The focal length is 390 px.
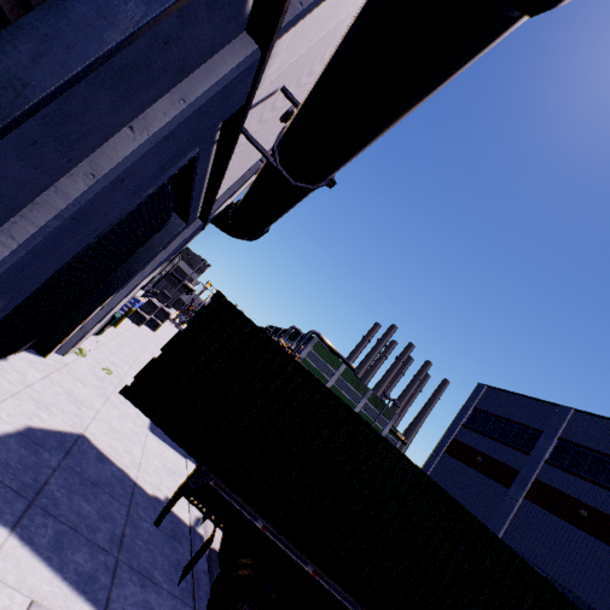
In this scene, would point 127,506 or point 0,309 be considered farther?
point 127,506

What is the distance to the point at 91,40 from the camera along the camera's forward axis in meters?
2.00

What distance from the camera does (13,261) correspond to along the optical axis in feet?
9.32

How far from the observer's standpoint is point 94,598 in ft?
14.1

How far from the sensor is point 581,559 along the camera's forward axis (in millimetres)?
20569

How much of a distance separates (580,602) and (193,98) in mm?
27452

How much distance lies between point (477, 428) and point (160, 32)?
116 feet

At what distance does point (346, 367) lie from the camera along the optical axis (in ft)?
252

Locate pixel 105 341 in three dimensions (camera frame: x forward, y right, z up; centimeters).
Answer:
(1498, -747, -132)

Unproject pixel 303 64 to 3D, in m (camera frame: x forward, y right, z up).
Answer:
(6.00, 0.00, 3.85)

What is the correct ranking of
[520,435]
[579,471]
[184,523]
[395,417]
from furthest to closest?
[395,417]
[520,435]
[579,471]
[184,523]

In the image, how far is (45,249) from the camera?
311 centimetres

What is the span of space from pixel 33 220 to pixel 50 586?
141 inches

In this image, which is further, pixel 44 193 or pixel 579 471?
pixel 579 471

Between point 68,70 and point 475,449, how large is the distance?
113ft

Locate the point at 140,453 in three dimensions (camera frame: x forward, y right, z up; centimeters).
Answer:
(842, -342, -309)

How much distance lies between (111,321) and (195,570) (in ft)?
34.8

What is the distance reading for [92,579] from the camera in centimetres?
449

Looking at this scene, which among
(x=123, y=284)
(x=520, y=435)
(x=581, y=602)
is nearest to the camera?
(x=123, y=284)

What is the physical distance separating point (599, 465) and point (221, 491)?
86.7 feet

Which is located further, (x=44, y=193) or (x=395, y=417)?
(x=395, y=417)

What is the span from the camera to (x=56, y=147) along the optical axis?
2.50 m

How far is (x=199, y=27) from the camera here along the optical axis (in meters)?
2.65
